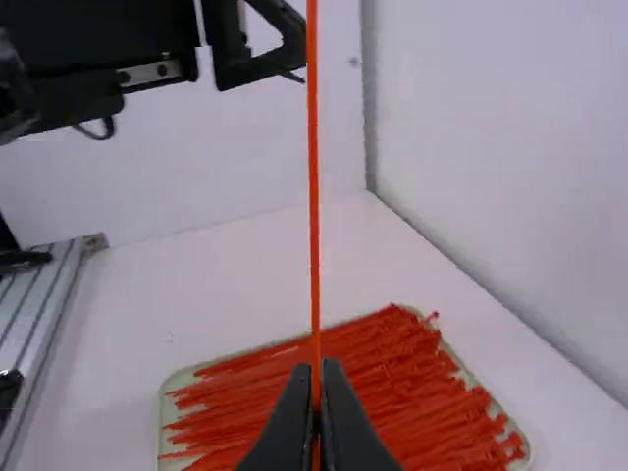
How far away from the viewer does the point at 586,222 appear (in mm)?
445

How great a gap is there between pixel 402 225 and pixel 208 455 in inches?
22.18

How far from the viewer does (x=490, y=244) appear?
2.004ft

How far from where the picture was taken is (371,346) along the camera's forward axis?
0.513 m

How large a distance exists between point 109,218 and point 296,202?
40.6 centimetres

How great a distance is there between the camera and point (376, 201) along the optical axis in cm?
91.2

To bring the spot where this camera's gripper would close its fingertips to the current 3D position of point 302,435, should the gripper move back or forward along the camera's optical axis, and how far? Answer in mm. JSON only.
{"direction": "back", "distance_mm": 34}

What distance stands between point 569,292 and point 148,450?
0.541 m

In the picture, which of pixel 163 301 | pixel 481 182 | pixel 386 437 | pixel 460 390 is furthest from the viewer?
pixel 163 301

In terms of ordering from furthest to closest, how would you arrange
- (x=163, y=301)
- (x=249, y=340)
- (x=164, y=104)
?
1. (x=164, y=104)
2. (x=163, y=301)
3. (x=249, y=340)

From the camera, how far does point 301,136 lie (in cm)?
85.3

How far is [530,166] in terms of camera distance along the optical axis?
0.505 metres

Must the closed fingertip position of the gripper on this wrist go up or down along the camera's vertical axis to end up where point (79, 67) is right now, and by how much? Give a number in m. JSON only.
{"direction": "up", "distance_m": 0.110}

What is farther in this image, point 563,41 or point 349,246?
point 349,246

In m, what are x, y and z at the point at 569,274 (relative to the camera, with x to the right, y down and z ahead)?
(0.321, 0.043, 0.481)

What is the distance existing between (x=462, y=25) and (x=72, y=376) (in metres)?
0.752

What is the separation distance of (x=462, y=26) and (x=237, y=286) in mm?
542

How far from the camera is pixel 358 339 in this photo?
0.527 metres

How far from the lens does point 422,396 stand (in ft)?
1.473

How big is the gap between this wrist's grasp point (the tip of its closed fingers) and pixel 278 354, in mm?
453

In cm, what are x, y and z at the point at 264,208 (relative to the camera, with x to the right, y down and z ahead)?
(-11.8, -7.3, 89.7)

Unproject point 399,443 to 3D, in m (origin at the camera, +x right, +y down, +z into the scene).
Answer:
(0.089, 0.214, 0.403)

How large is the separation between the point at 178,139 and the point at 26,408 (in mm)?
514

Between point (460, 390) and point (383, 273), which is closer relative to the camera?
point (460, 390)

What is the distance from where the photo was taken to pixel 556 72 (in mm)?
441

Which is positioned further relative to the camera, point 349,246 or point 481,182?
point 349,246

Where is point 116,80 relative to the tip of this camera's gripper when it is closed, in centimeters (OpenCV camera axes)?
(-9.0, -10.6, 7.7)
